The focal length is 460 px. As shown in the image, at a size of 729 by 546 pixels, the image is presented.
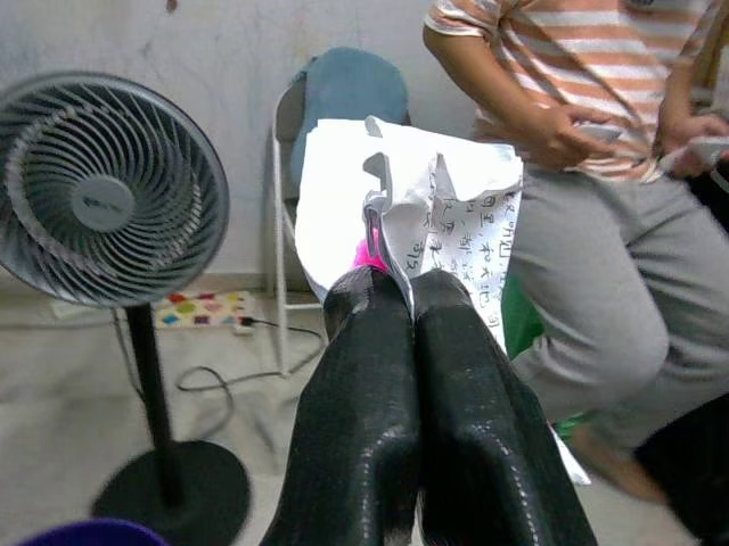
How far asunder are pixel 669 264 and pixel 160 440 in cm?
87.4

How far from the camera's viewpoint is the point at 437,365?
0.211ft

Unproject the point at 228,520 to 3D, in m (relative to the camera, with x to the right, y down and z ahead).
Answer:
(-0.248, 0.462, 0.856)

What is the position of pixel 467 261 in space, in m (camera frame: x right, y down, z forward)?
(0.030, -0.003, 0.133)

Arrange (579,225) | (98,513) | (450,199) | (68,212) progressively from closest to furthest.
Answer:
(450,199) → (68,212) → (579,225) → (98,513)

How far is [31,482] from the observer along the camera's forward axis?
903 millimetres

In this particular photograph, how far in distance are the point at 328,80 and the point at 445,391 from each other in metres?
1.256

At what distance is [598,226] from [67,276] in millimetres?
705

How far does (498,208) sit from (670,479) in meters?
1.053

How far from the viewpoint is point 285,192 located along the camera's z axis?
1.264m

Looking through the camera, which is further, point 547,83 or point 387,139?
point 547,83

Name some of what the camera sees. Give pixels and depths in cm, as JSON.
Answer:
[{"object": "crumpled white paper wrapper", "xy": [423, 215], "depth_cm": 10.8}]

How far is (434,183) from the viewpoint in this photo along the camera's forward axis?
0.115 meters

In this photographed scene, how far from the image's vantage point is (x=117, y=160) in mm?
496

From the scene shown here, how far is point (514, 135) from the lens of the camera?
0.753 metres

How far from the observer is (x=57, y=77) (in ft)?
1.492

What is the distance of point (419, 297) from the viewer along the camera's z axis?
0.087 meters

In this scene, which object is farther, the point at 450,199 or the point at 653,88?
the point at 653,88
